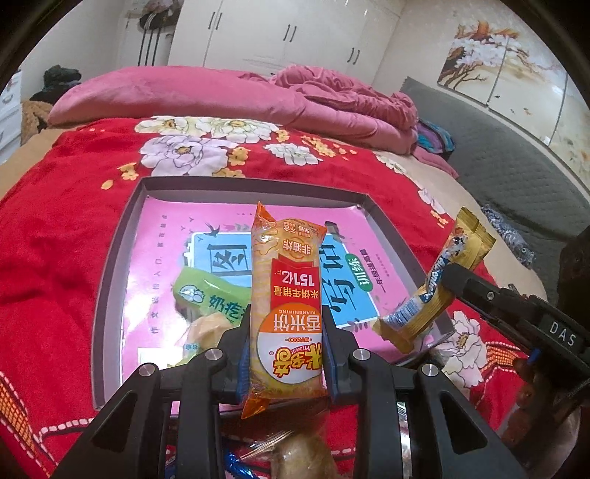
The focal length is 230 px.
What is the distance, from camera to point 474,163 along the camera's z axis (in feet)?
3.501

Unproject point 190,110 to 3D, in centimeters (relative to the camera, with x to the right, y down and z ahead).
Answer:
(-24.0, -34.0, 42.9)

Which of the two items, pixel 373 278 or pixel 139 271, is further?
pixel 373 278

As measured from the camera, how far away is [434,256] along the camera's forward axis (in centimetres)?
30.4

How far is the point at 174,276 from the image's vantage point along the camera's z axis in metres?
0.175

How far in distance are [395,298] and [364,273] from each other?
46 millimetres

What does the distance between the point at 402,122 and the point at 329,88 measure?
1.327 feet

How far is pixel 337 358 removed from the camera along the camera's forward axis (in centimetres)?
7.9

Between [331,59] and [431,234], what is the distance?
8.810 ft

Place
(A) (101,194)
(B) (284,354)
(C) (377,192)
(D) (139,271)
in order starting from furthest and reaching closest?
(C) (377,192)
(A) (101,194)
(D) (139,271)
(B) (284,354)

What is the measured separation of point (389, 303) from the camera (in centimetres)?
22.6

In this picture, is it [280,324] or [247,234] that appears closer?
[280,324]

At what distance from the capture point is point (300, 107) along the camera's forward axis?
558 millimetres

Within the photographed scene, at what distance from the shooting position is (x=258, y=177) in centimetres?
32.5

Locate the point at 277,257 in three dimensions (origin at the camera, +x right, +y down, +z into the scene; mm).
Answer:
(-6, 2, 104)

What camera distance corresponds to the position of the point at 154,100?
1.254 ft

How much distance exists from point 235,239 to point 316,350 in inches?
6.18

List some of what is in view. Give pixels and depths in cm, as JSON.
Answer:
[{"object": "green snack packet", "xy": [208, 294], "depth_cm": 16.1}, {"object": "orange rice-cracker pack", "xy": [285, 306], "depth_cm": 9.7}, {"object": "gold wafer bar", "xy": [435, 290], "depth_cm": 13.5}, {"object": "grey tray", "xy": [110, 272], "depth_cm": 13.3}]
